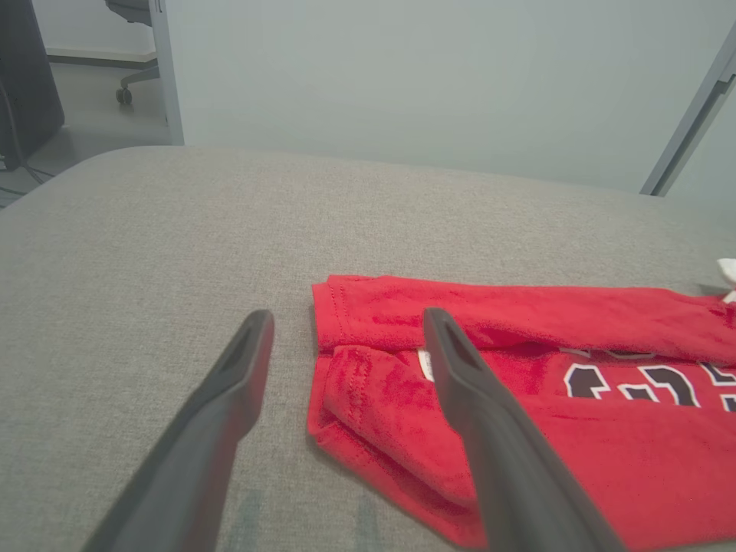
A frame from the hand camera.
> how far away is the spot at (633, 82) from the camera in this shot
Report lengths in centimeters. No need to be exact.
65 centimeters
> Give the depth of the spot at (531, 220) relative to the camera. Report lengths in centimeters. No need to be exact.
35 centimeters
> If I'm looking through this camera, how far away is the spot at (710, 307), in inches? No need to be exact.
10 inches
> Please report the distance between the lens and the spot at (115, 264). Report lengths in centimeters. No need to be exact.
25 centimeters
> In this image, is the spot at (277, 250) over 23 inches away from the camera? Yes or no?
No
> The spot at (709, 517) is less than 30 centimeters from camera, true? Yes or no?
Yes
